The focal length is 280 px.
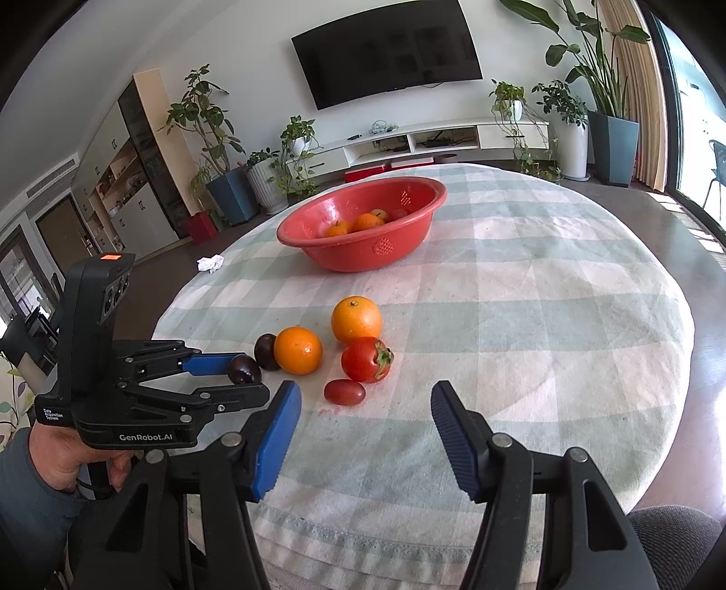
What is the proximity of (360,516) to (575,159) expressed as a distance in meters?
2.22

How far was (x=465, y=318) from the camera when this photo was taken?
206 mm

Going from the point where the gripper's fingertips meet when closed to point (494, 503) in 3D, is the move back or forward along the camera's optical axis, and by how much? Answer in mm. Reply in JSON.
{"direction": "back", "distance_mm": 78}

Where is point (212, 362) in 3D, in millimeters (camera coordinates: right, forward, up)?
(-125, 204, -39)

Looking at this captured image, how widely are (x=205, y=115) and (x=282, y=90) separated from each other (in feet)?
2.57

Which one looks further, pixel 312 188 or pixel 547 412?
pixel 312 188

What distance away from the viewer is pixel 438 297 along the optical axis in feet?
0.76

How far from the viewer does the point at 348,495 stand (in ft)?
0.42

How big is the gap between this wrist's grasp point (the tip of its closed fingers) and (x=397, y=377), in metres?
0.06

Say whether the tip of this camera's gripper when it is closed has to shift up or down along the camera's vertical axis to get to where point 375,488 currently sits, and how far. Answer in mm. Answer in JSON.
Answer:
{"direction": "down", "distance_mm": 56}

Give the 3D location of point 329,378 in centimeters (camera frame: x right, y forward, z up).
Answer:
(-2.5, 20.0, -4.7)

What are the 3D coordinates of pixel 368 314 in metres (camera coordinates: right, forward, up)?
(0.003, 0.196, 0.000)

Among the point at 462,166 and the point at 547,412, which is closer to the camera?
the point at 547,412

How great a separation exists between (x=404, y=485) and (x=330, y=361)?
0.11m

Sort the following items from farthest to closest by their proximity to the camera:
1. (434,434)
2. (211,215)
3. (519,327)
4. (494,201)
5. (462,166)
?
(211,215) > (462,166) > (494,201) > (519,327) > (434,434)

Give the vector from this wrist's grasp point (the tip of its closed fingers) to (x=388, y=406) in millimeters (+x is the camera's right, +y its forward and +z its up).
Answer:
(14, 41, -21)

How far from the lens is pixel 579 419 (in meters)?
0.12

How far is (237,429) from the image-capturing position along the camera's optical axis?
0.601 feet

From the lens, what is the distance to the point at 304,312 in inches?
10.62

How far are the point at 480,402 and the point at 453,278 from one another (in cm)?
12.7

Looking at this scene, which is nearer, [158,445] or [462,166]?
[158,445]

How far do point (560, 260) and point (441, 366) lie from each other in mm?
168

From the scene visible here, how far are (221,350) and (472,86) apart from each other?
2339 millimetres

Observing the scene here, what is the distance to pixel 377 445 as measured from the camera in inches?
5.88

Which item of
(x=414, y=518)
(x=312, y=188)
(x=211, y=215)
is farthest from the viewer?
(x=211, y=215)

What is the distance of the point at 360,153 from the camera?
6.780ft

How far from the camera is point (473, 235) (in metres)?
0.29
